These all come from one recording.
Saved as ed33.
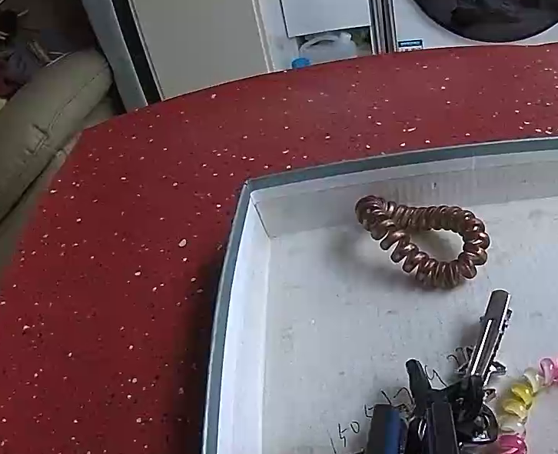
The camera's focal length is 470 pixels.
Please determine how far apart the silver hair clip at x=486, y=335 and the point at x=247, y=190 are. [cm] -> 12.2 centimetres
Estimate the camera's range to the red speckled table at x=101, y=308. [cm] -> 24.2 centimetres
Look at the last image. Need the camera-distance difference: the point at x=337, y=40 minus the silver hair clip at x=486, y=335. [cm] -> 108.8 centimetres
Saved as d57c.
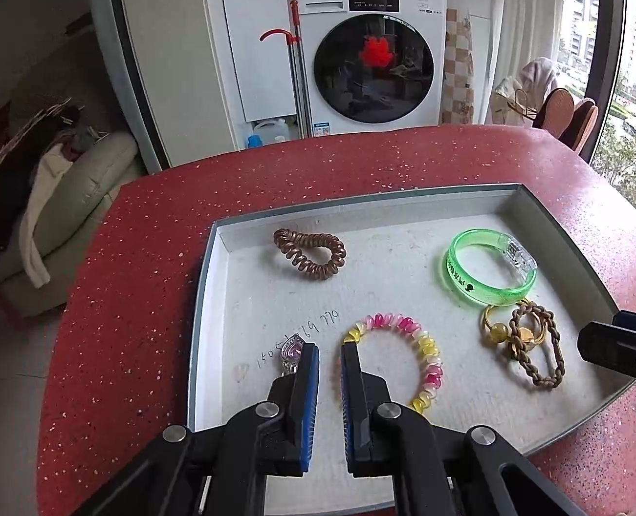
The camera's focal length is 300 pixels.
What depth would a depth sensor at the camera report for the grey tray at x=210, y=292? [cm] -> 20.3 centimetres
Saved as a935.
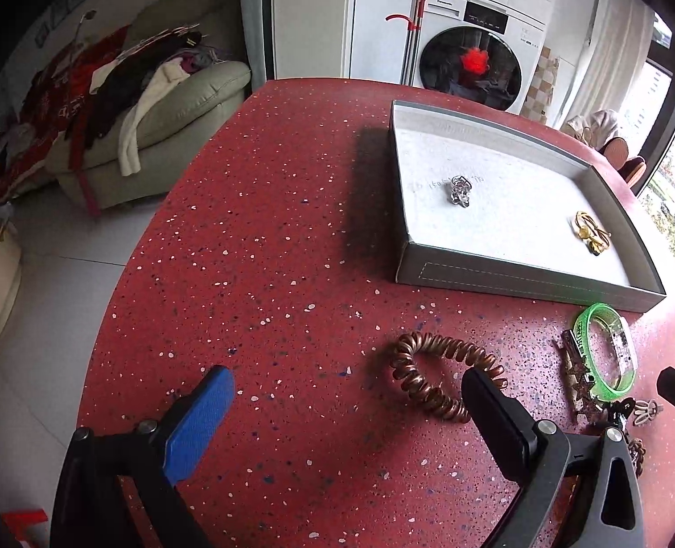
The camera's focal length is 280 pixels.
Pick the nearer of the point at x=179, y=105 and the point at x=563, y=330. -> The point at x=563, y=330
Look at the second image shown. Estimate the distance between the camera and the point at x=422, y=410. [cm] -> 14.8 centimetres
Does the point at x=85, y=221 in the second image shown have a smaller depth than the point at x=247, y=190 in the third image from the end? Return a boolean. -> False
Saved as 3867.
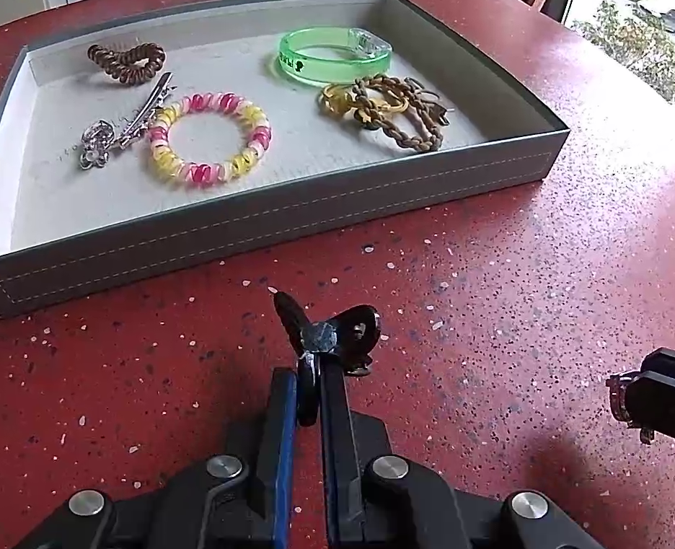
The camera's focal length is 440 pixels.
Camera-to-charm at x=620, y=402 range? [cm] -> 12.6 centimetres
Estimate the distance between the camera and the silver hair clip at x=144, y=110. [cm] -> 21.8 centimetres
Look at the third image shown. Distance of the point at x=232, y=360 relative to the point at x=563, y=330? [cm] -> 21.1 centimetres
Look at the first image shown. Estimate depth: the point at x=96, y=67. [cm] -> 97.7 centimetres
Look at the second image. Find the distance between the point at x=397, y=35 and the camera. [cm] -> 91.9 centimetres
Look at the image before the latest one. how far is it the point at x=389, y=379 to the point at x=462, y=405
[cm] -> 3.9 centimetres
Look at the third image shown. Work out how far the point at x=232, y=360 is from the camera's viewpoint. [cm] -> 13.2 centimetres
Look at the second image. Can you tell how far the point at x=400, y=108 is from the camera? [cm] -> 115.3 centimetres
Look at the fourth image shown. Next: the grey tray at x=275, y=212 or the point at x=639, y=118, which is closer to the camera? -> The grey tray at x=275, y=212
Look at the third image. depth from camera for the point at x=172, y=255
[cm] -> 17.3 centimetres
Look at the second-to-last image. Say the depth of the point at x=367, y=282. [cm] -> 15.9 centimetres
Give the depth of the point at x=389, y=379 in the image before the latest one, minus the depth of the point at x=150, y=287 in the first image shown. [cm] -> -11.5 centimetres
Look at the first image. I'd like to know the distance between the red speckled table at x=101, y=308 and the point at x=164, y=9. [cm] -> 84.0 centimetres
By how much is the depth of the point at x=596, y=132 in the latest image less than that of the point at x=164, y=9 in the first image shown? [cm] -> 62.1 centimetres
